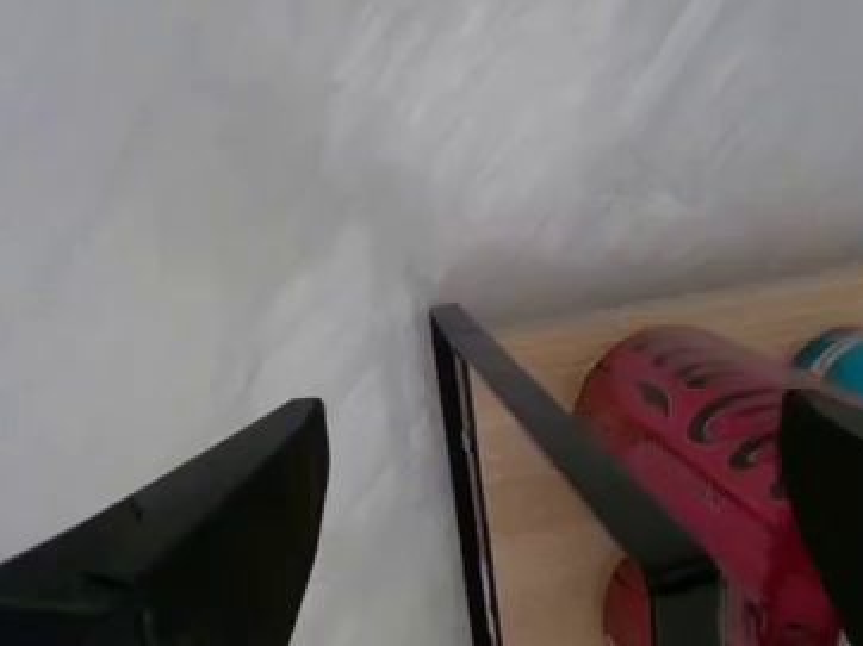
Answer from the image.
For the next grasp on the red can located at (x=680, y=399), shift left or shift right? Right.
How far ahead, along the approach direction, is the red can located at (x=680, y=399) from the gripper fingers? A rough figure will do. About 8 centimetres.
